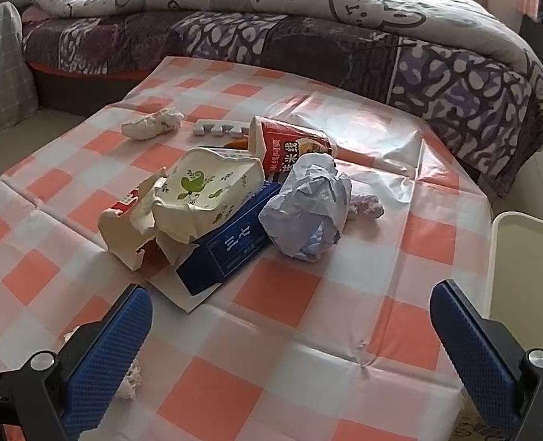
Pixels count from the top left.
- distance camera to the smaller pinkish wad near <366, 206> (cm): 34.9
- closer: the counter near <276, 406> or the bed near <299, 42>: counter
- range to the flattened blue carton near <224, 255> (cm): 29.4
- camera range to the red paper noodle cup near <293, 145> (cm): 37.6
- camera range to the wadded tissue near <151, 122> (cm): 46.4
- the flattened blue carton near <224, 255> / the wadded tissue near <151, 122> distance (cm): 27.3
